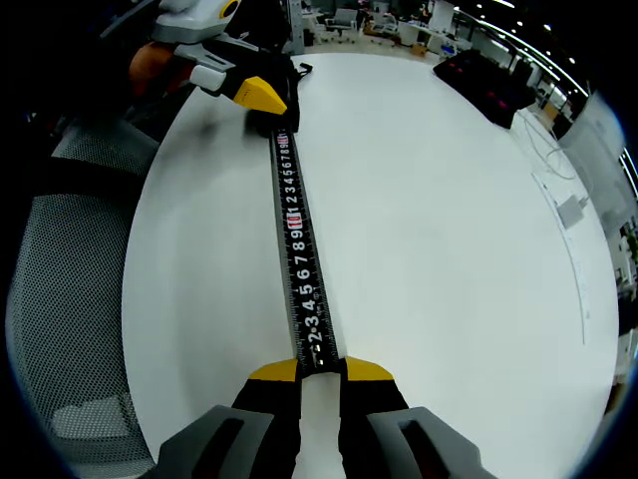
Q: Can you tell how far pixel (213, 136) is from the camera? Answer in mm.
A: 219 millimeters
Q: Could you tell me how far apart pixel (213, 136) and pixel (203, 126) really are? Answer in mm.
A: 48 millimeters
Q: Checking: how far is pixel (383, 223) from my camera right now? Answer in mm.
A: 159 millimeters
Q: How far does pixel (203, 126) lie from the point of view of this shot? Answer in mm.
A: 233 millimeters
